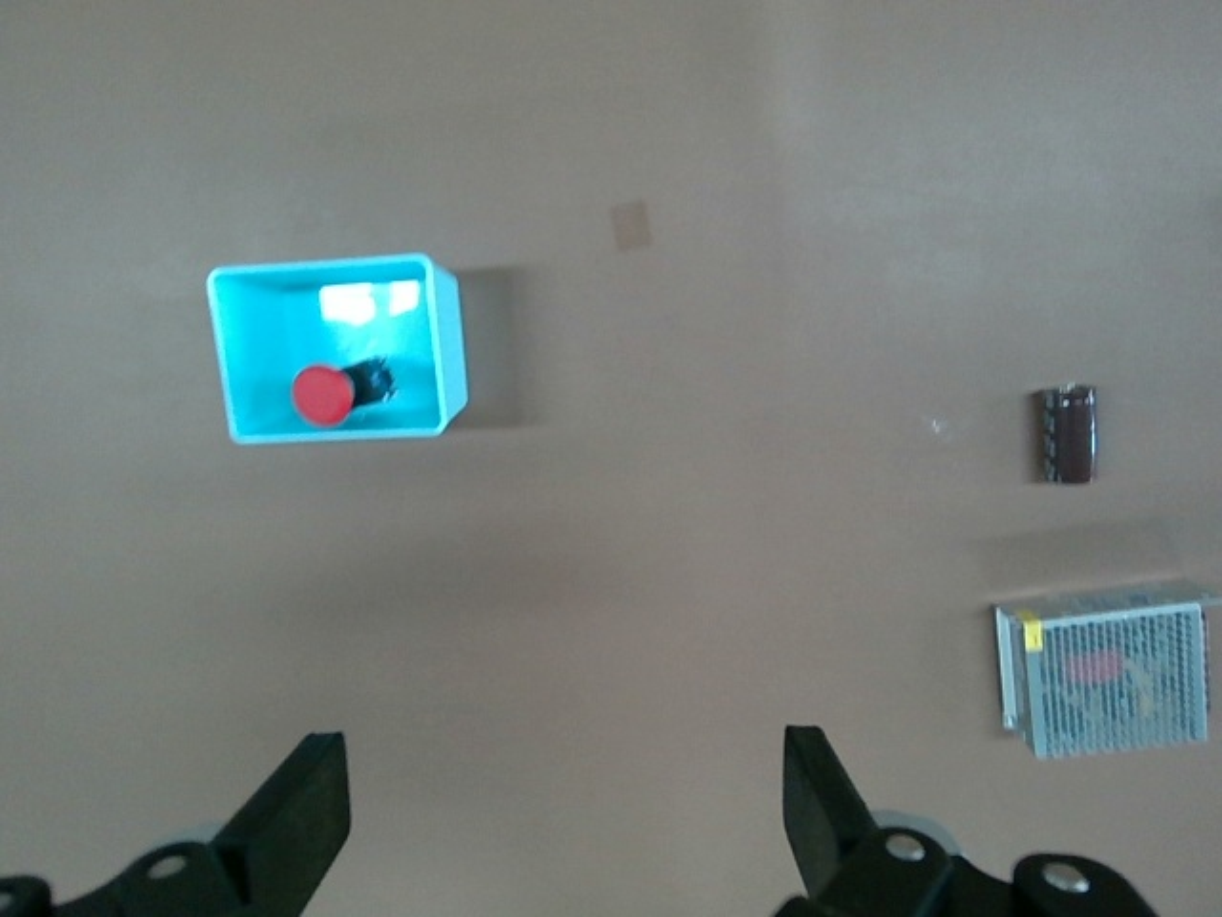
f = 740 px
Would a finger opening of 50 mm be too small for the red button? Nope
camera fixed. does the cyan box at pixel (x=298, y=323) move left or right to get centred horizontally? Right
